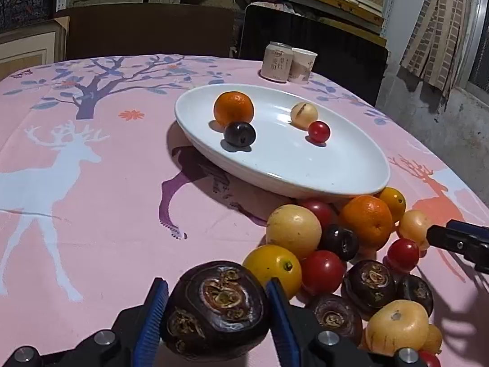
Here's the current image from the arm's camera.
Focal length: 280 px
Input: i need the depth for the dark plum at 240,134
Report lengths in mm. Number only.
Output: 267
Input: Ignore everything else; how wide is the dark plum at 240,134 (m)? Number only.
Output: 0.033
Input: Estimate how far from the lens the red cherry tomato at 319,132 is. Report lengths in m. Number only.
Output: 0.321
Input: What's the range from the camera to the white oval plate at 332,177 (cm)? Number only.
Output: 27.6
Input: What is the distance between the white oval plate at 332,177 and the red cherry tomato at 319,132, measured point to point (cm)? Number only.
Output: 7.8
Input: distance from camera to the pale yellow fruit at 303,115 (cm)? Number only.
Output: 34.6
